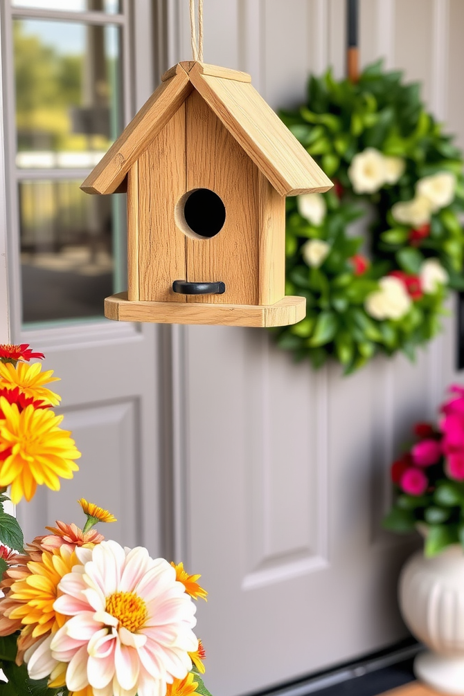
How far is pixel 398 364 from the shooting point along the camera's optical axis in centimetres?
237

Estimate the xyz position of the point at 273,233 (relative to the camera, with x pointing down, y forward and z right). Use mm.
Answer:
(-132, 1029, 48)

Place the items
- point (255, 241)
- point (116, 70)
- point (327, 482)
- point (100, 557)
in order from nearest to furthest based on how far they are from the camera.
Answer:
1. point (100, 557)
2. point (255, 241)
3. point (116, 70)
4. point (327, 482)

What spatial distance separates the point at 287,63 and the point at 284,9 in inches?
4.7

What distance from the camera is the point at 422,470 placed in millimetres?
2246

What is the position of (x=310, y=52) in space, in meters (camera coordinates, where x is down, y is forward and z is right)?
(-0.69, 2.08, 0.18)

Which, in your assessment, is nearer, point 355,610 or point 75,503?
point 75,503

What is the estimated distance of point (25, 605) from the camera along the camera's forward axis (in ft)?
2.52

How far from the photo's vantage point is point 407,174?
2.12 metres

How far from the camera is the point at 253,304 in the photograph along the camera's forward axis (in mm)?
1022

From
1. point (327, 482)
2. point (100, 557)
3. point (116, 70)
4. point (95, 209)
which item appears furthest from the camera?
point (95, 209)

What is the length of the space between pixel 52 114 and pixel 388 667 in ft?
9.57

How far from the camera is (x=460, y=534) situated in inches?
84.5

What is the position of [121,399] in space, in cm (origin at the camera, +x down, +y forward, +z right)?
(11, 199, -24)

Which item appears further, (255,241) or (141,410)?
(141,410)

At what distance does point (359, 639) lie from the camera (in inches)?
94.6

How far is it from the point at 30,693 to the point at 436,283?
1.58 meters

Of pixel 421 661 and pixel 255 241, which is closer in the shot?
pixel 255 241

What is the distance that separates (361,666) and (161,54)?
1635 millimetres

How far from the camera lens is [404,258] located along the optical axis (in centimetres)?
214

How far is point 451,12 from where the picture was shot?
2.28 meters

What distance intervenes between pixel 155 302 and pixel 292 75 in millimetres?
1187

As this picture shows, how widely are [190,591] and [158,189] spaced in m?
0.46
